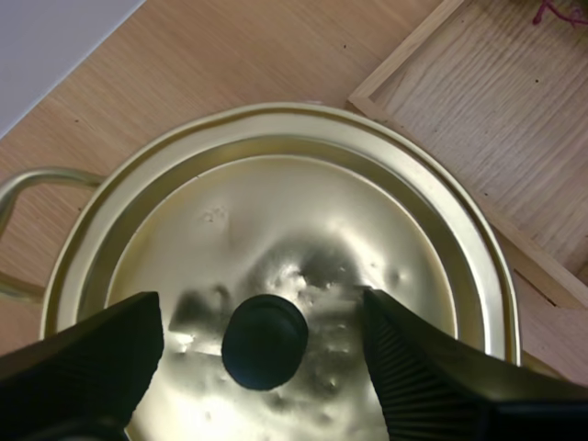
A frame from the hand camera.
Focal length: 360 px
Q: the depth at point (408,427)?
A. 14.4cm
B. 8.3cm
A: B
Q: How far into the scene is the black knob located at (265,339), counting from the camera?
A. 33.5cm
B. 18.4cm
C. 10.1cm
D. 5.5cm
A: C
Q: Please tell me whether point (222,169) or point (405,34) is farther from the camera.
A. point (222,169)
B. point (405,34)
A: B
Q: How big is the depth gap between point (431,28) and point (412,211)?
A. 21.0cm
B. 11.4cm
C. 3.4cm
D. 6.2cm
A: D
